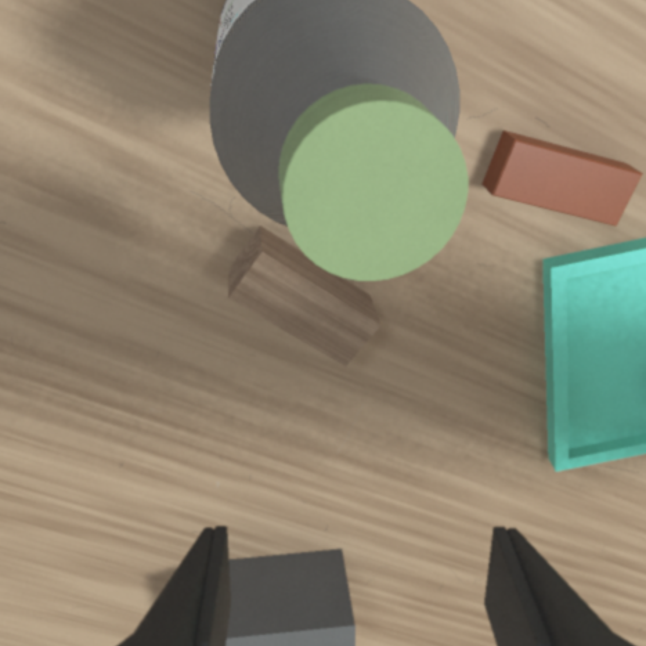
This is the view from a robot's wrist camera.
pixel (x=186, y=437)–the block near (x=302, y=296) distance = 10.7 centimeters
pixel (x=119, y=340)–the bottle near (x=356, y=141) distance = 23.4 centimeters
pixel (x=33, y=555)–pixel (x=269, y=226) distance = 22.0 centimeters
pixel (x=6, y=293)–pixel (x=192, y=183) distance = 9.4 centimeters
